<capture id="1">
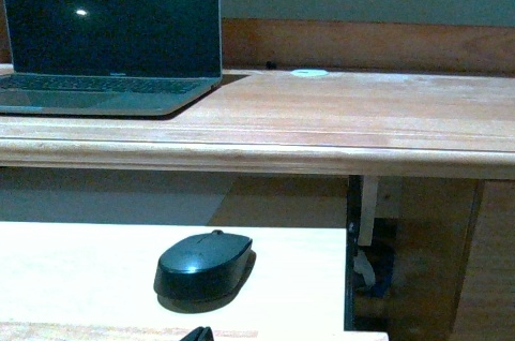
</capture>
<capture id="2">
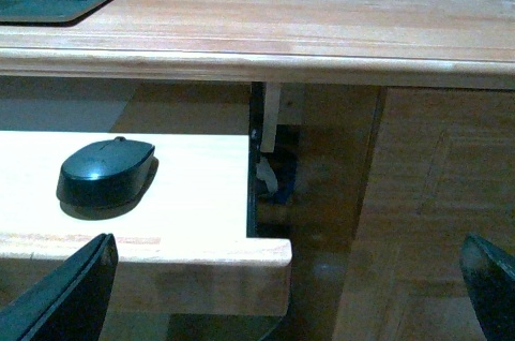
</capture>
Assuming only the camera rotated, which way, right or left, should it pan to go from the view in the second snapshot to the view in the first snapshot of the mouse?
Left

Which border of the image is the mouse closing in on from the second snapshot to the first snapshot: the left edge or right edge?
Right edge

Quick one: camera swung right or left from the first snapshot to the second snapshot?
Right

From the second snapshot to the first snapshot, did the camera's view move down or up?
Up

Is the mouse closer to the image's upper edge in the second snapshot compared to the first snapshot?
Yes

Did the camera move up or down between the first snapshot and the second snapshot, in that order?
Down

